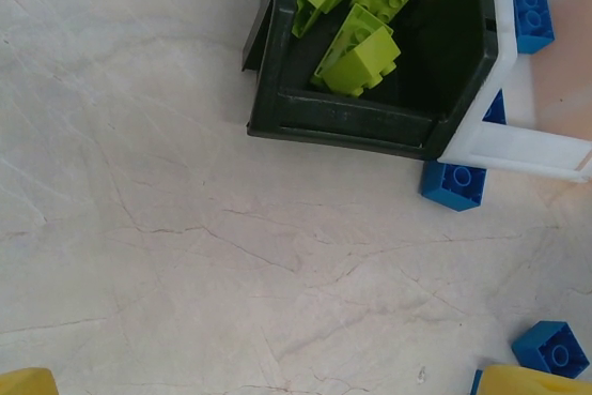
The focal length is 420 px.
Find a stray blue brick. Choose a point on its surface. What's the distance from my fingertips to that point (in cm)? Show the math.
Where the fingertips would meet: pixel (266, 389), depth ≈ 9.3 cm
Stray blue brick: pixel (453, 182), depth ≈ 26.5 cm
Forward = object depth - fingertip depth = 26.5 - 9.3 = 17.2 cm
Right of the fingertips ≈ 12.0 cm
Down from the fingertips ≈ -6.6 cm
Total distance = √(forward² + right² + down²) = √(17.2² + 12.0² + (-6.6)²) = 22.0 cm
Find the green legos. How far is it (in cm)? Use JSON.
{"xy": [360, 59], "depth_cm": 22.7}
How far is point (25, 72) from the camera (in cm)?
22.7
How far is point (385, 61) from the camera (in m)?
0.234
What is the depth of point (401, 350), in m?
0.260
